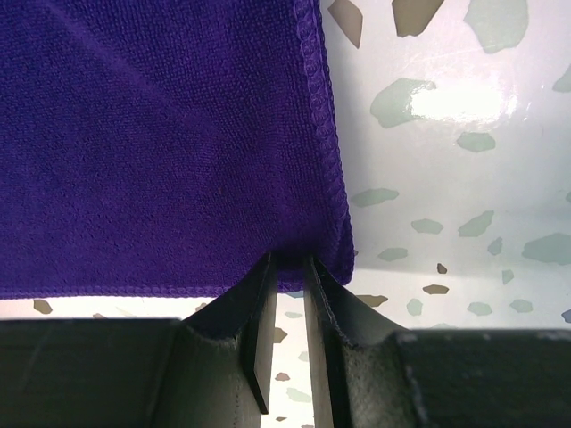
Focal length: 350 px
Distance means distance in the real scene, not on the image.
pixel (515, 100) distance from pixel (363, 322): 8.0 centimetres
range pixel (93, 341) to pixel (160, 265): 14.5 centimetres
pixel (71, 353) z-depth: 3.2 centimetres
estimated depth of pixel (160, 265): 17.0 centimetres
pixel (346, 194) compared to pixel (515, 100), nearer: pixel (515, 100)
